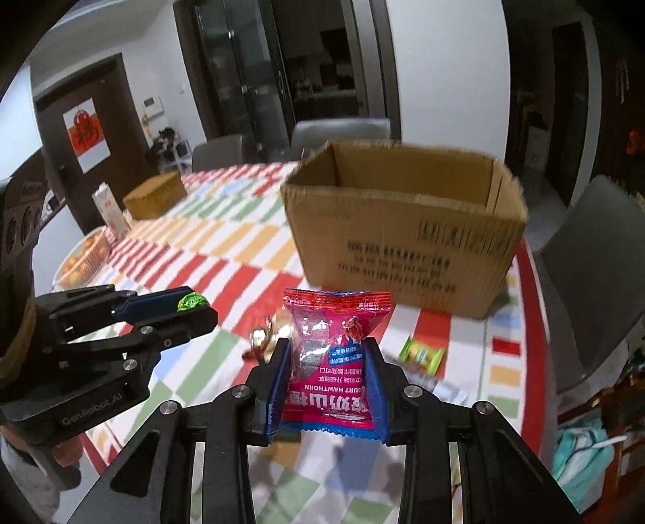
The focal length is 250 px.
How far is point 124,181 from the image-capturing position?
153.3 cm

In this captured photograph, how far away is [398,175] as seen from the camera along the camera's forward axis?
0.309 m

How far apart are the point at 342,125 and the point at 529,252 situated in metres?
0.662

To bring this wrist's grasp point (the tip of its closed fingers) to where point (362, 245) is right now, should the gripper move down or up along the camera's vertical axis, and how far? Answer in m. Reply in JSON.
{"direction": "up", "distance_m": 0.068}

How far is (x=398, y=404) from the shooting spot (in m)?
0.073

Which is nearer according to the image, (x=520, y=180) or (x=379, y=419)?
(x=379, y=419)

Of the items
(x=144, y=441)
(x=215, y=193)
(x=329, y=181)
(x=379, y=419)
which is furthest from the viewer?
(x=215, y=193)

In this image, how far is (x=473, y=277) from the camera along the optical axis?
0.680 ft

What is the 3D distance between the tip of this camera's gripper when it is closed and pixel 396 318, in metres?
0.171

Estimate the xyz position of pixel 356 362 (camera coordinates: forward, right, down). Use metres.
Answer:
(0.099, 0.013, 0.036)

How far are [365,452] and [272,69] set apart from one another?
1.876 m

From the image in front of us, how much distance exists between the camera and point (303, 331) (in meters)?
0.118

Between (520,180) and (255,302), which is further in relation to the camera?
(520,180)

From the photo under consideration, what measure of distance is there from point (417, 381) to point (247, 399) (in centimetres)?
18.5

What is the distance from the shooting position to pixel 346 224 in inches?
8.95

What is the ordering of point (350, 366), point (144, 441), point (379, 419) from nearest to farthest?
point (144, 441) < point (379, 419) < point (350, 366)

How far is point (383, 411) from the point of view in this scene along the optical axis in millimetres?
70

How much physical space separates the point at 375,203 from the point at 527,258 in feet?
0.994

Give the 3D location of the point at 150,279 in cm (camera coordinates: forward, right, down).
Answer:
(41.7, -35.9, 0.3)

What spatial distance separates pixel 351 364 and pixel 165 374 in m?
0.292

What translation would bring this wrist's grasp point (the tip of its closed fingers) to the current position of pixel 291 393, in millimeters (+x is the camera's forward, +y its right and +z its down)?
(-26, -17, 15)

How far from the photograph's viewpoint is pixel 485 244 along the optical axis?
17.6 cm

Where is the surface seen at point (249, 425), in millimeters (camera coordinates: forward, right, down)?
(65, -24, 46)

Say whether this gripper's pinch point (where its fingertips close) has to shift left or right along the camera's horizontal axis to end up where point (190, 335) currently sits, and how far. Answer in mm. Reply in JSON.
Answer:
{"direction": "left", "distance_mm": 76}

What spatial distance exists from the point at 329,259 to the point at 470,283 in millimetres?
153

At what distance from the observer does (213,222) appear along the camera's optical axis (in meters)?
0.524

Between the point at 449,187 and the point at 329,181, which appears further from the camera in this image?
the point at 329,181
